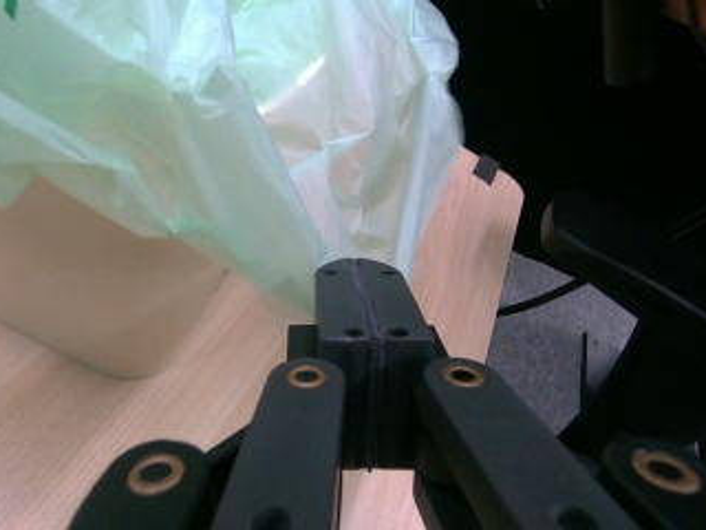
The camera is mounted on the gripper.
measured distance the point at <440, 458> to the beige bin located at <56, 274> (m):
0.150
depth order the beige bin located at <56, 274> vs the point at <190, 177> - farther:
beige bin located at <56, 274>
distance between the point at <190, 177> and the point at <475, 316> (m):
0.260
farther one between the point at <475, 316> and the point at <440, 458>:
point at <475, 316>
